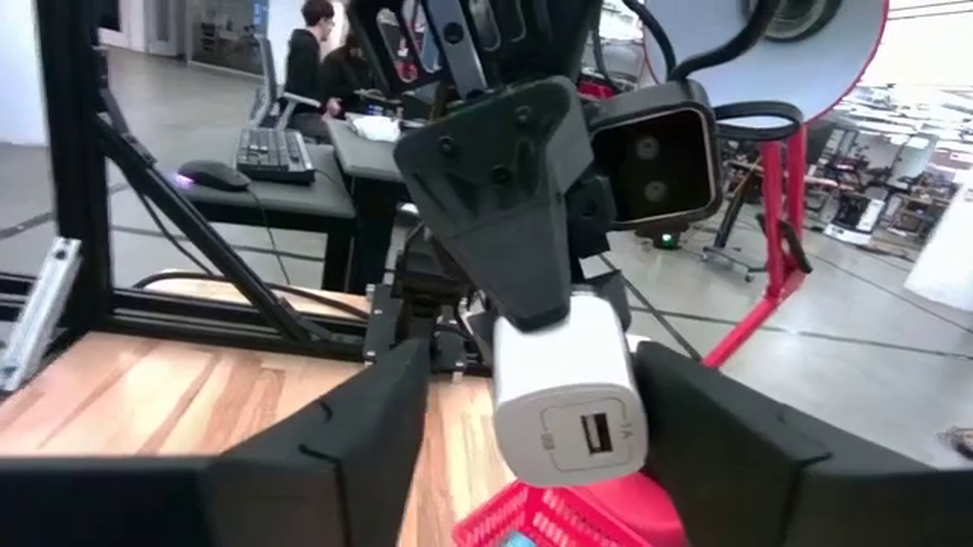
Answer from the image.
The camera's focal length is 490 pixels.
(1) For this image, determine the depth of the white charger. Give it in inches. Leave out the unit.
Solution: 3.7
